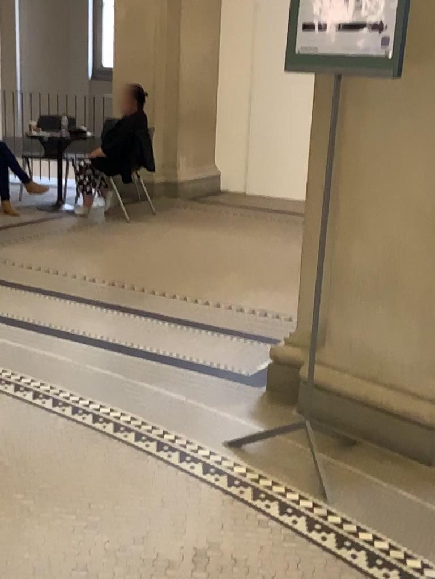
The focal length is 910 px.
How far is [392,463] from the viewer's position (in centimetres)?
342

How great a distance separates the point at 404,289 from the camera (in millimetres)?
3526

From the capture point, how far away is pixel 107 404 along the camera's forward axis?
3.86 m

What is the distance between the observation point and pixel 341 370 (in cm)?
378

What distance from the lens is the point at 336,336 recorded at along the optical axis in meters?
3.80

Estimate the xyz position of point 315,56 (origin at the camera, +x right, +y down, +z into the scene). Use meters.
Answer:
(0.33, -0.78, 3.06)

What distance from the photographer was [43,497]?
3036mm

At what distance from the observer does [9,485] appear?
3105mm

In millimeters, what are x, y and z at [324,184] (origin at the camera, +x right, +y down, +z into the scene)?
(431, -428, 3709)

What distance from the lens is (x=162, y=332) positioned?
4.84 m

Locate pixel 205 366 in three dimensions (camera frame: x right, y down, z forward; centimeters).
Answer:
(-6, 37, 437)

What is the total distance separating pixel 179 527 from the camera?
114 inches
